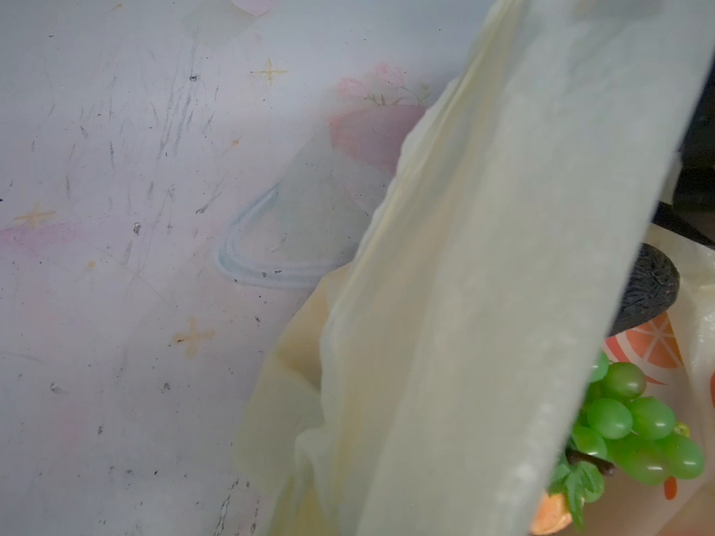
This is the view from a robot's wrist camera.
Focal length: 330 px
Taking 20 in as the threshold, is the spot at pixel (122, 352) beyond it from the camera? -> No.
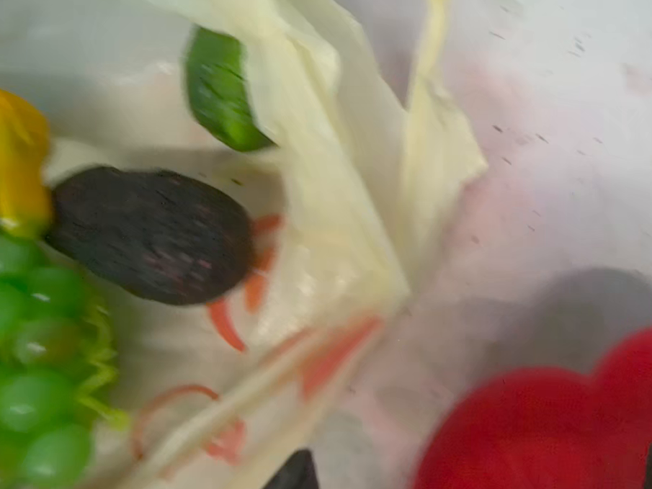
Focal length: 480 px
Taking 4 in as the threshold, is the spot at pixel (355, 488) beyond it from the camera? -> Yes.
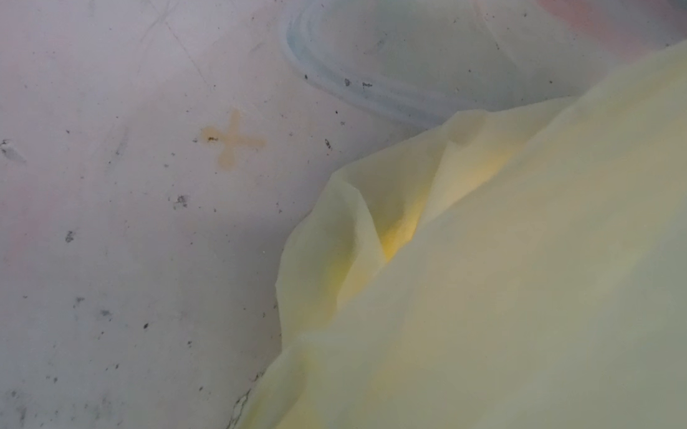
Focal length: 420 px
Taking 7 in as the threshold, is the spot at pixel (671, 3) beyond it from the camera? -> Yes.
